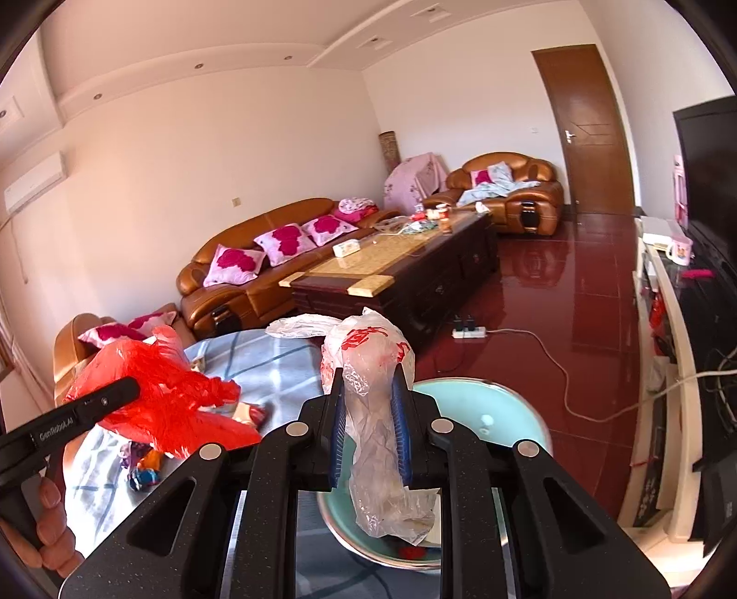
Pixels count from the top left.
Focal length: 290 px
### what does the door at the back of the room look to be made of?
brown wood, by the look of it

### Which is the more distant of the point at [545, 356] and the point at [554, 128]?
the point at [554, 128]

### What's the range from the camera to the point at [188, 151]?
about 2.27 m

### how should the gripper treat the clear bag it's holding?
Keep a light, steady pinch and move slowly, since the thin plastic can tear or snag.

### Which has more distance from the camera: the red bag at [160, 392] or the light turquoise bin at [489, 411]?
the light turquoise bin

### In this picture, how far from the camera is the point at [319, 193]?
about 3.37 m

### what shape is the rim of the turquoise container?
It's round.

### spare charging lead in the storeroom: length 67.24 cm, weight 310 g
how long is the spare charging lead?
67.24 cm

